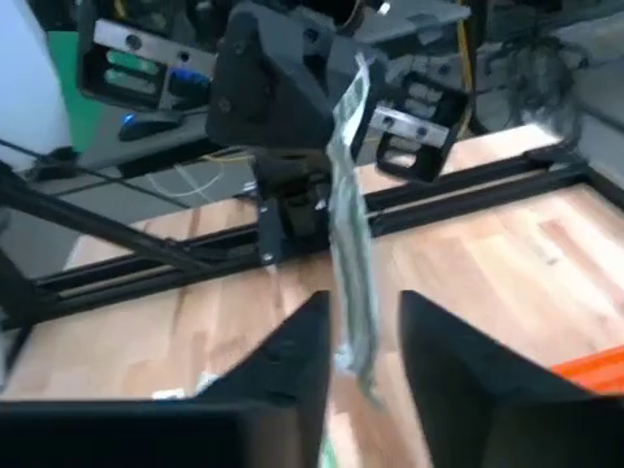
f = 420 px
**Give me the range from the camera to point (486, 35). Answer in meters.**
3.012 m

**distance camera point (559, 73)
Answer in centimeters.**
186.3 cm

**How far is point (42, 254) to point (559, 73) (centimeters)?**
210.4 cm

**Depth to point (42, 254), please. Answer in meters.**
0.636 m

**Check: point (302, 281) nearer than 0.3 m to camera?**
no

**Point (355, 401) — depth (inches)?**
14.5 in

